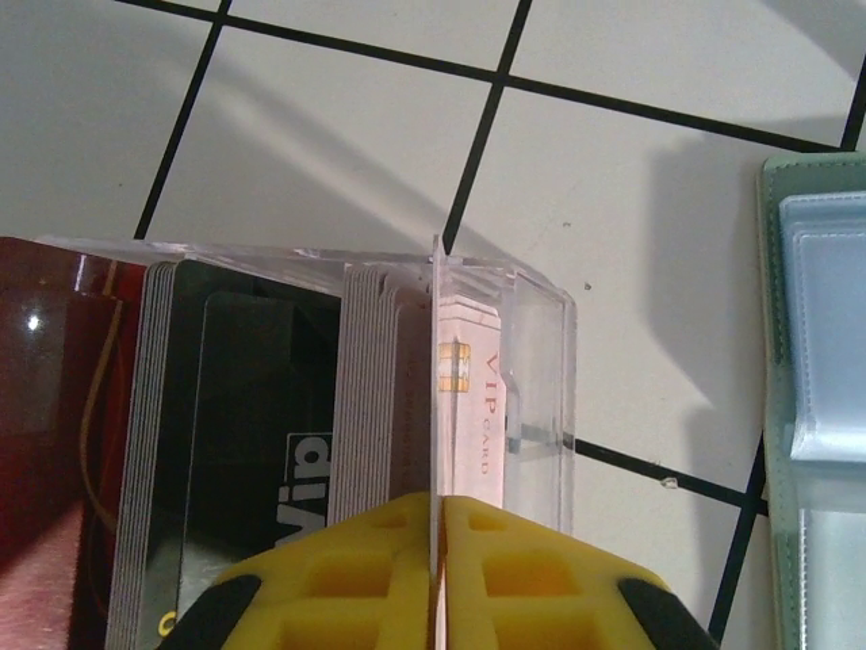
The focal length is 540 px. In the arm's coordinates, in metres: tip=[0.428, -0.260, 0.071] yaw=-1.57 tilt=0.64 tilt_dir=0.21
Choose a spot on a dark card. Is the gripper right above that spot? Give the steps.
Dark card: pixel (259, 434)
Going straight down, the gripper lands at: (467, 482)
Gap right in the picture ≈ -0.037 m
Gap up in the picture ≈ 0.015 m
Picture right, in the arm's axes = (cos(yaw), sin(yaw)) = (cos(-1.57), sin(-1.57)) = (0.001, -1.000)
Picture up, in the arm's axes = (-sin(yaw), cos(yaw)) = (1.000, 0.001)
Move = gap right · picture right + gap up · picture up = -0.037 · (0.001, -1.000) + 0.015 · (1.000, 0.001) = (0.015, 0.037) m
Goal = tip + move = (0.428, -0.260) + (0.015, 0.037) = (0.443, -0.223) m
Length of the move = √(0.015² + 0.037²) = 0.040 m
Lined up (within 0.02 m)? 0.040 ≥ 0.02, so no
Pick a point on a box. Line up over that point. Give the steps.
Box: pixel (535, 352)
Going straight down, the gripper lands at: (467, 482)
Gap right in the picture ≈ 0.019 m
Gap up in the picture ≈ 0.035 m
Picture right, in the arm's axes = (cos(yaw), sin(yaw)) = (cos(-1.57), sin(-1.57)) = (0.001, -1.000)
Picture up, in the arm's axes = (-sin(yaw), cos(yaw)) = (1.000, 0.001)
Move = gap right · picture right + gap up · picture up = 0.019 · (0.001, -1.000) + 0.035 · (1.000, 0.001) = (0.035, -0.019) m
Goal = tip + move = (0.428, -0.260) + (0.035, -0.019) = (0.463, -0.279) m
Length of the move = √(0.035² + (-0.019)²) = 0.040 m
Lined up before moving (within 0.02 m)? 0.040 ≥ 0.02, so no
